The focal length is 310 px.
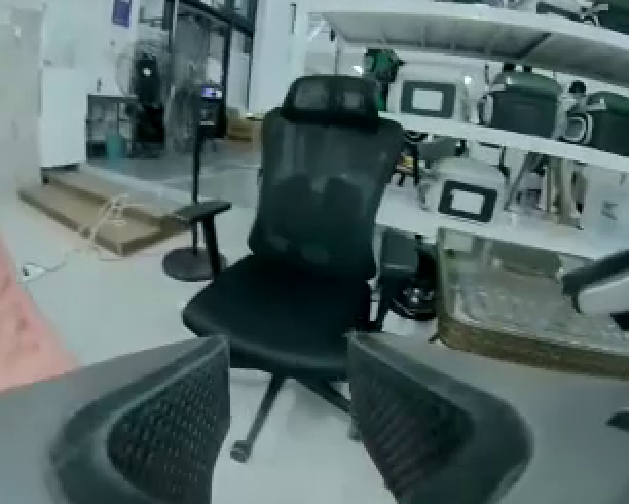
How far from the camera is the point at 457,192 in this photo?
3.657ft

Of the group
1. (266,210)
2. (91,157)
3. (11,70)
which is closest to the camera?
(266,210)

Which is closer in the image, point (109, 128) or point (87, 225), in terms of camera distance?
point (87, 225)

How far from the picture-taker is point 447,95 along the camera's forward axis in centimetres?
103.5

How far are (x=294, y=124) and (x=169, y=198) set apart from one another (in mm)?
1626

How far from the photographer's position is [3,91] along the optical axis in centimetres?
161.9

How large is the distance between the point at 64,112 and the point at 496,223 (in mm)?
3486

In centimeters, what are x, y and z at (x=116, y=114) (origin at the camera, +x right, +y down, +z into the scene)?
(-232.4, -153.3, 293.3)

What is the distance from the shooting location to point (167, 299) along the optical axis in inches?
57.76

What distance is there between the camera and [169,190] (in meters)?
2.241

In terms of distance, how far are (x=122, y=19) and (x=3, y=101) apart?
183.4 cm

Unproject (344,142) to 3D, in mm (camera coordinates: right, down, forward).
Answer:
(99, -344, 942)

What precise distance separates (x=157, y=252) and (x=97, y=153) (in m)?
2.053

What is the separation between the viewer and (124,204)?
1.996 m

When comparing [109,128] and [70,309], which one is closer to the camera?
[70,309]

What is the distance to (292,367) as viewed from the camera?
722 millimetres

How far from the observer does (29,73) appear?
1762 millimetres

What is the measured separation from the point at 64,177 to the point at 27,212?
532 mm

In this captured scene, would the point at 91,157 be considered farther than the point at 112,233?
Yes

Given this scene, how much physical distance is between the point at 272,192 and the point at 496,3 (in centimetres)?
112.0

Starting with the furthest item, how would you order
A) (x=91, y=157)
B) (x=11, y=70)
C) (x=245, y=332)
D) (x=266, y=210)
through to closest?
(x=91, y=157), (x=11, y=70), (x=266, y=210), (x=245, y=332)

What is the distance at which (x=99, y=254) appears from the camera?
5.465 ft

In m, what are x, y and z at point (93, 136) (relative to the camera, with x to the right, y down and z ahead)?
(-2.436, -1.180, 2.744)
